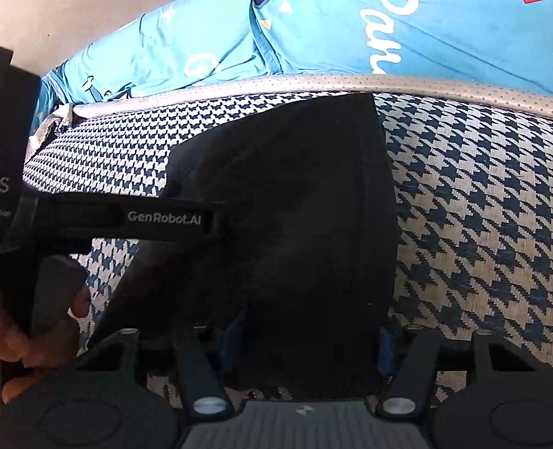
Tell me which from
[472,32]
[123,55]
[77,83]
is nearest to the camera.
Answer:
[472,32]

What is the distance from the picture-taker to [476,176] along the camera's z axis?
0.650ft

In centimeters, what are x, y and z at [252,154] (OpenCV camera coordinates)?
(-1.7, -4.9, 22.4)

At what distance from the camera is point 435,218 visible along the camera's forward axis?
0.188m

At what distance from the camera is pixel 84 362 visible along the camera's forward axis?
7.0cm

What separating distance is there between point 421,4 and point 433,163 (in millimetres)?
206

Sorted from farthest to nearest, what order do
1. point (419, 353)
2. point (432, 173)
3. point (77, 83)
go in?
point (77, 83), point (432, 173), point (419, 353)

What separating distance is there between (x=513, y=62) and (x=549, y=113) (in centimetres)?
6.9

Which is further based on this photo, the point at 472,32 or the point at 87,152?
the point at 87,152

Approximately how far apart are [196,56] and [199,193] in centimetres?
34.4

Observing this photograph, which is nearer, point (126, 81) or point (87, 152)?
point (87, 152)

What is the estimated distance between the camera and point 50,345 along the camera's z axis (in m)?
0.131

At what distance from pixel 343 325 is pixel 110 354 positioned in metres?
0.101

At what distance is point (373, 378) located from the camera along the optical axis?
117mm

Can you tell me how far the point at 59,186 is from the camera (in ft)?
1.443

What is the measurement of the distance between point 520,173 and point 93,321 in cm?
34.3

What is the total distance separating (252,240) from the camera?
183mm

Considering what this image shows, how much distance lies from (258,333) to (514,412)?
127 mm

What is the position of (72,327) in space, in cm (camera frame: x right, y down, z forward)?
(-11.9, 5.8, 15.2)

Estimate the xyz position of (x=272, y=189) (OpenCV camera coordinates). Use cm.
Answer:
(-0.3, -2.2, 19.8)

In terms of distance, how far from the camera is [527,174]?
183 mm

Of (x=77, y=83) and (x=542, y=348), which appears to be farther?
(x=77, y=83)

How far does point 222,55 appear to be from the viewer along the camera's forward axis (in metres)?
0.432
